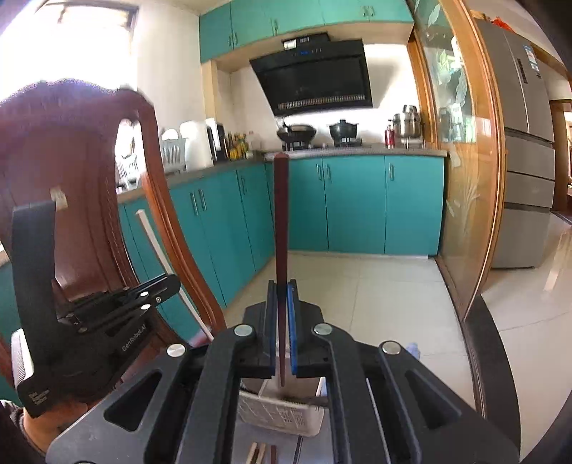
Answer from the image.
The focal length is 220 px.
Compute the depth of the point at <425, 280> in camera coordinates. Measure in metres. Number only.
1.174
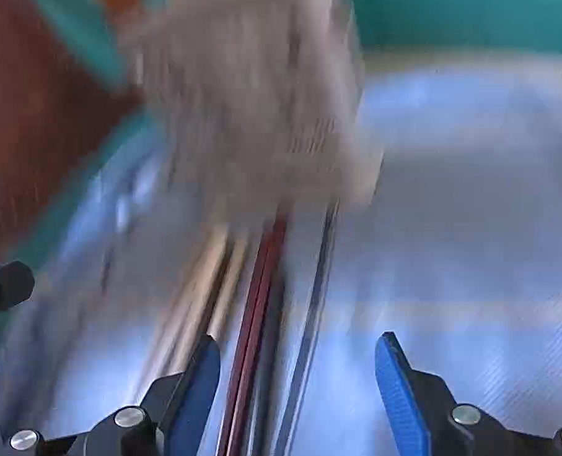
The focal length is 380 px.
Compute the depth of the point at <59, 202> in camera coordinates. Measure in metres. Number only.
0.306
